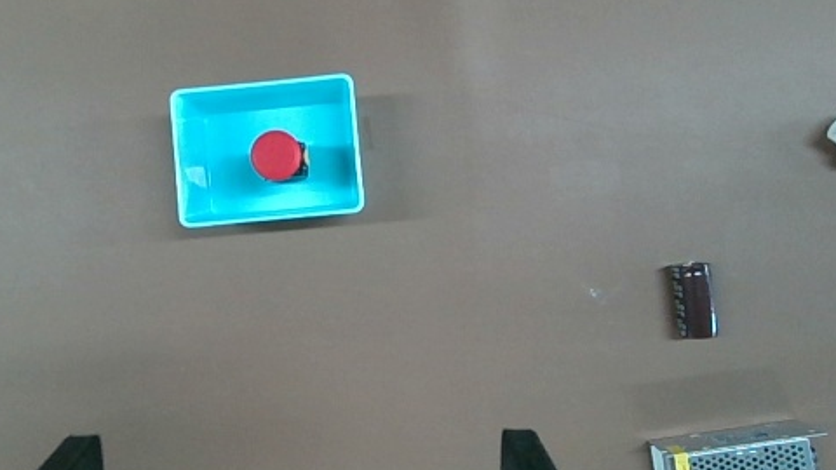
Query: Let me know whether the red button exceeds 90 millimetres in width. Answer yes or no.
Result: No.
